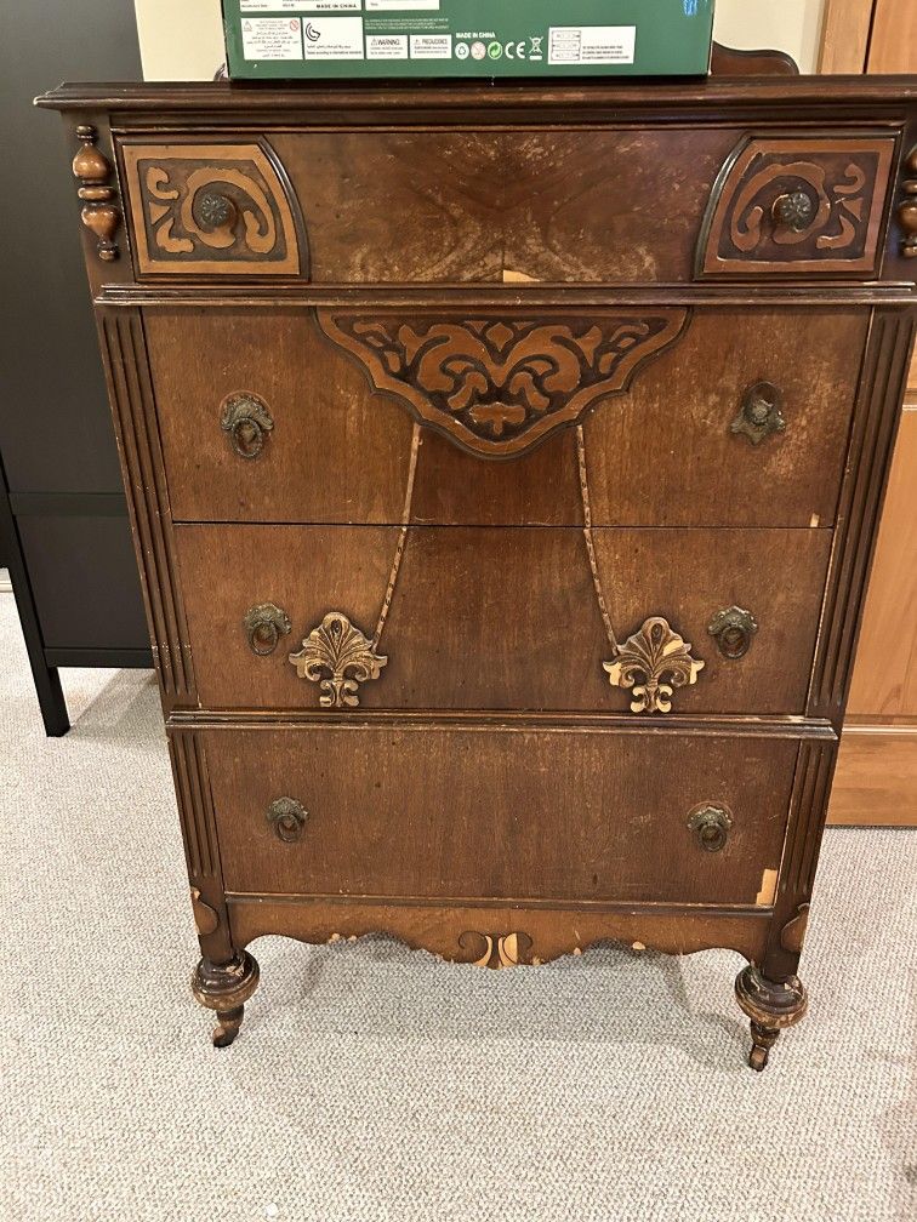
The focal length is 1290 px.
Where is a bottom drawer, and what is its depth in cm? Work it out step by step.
Location: (502, 810)
Endpoints: (214, 805), (786, 815)
Size in pixels = √((786 - 214)² + (815 - 805)²) = 572 px
Actual size ≈ 72.8 cm
Distance = focal length × actual size / size in pixels = 1290 × 72.8 / 572 = 164.2 cm
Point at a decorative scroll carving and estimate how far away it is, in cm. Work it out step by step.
Location: (501, 366)
Endpoints: (329, 337), (681, 330)
Size in pixels = √((681 - 329)² + (337 - 330)²) = 352 px
Actual size ≈ 38.7 cm
Distance = focal length × actual size / size in pixels = 1290 × 38.7 / 352 = 141.8 cm
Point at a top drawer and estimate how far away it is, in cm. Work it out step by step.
Location: (510, 206)
Endpoints: (131, 206), (883, 206)
Size in pixels = 883 - 131 = 752 px
Actual size ≈ 78.9 cm
Distance = focal length × actual size / size in pixels = 1290 × 78.9 / 752 = 135.3 cm
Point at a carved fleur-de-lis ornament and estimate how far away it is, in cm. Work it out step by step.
Location: (653, 666)
Endpoints: (631, 712), (675, 632)
Size in pixels = √((675 - 631)² + (712 - 632)²) = 91 px
Actual size ≈ 10.9 cm
Distance = focal length × actual size / size in pixels = 1290 × 10.9 / 91 = 154.5 cm
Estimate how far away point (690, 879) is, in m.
1.673
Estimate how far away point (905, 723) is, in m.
2.216
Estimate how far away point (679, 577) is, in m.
1.512
